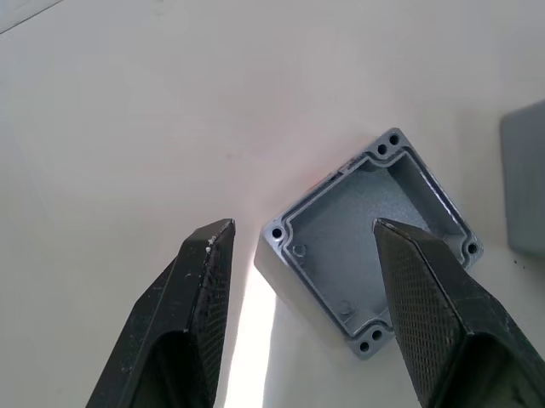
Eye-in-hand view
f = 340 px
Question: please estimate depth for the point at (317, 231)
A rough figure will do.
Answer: 15 cm

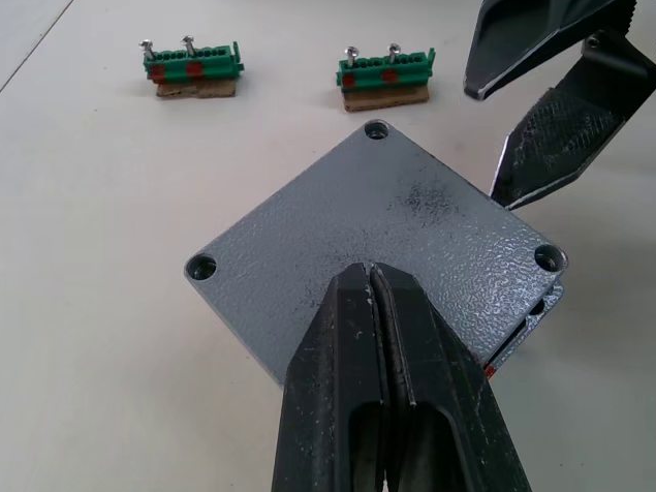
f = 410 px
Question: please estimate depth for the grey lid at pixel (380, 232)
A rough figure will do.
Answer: 11 cm

